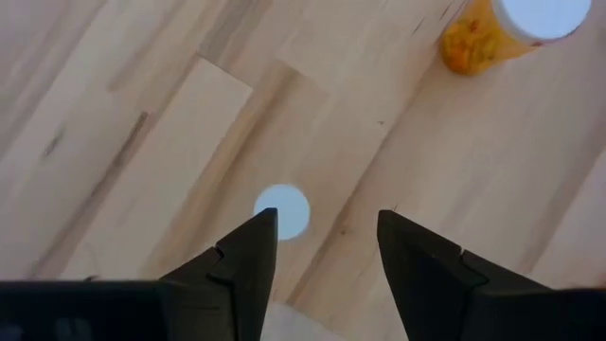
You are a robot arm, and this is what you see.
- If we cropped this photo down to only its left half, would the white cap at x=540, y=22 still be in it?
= no
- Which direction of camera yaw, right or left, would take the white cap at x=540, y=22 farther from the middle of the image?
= left
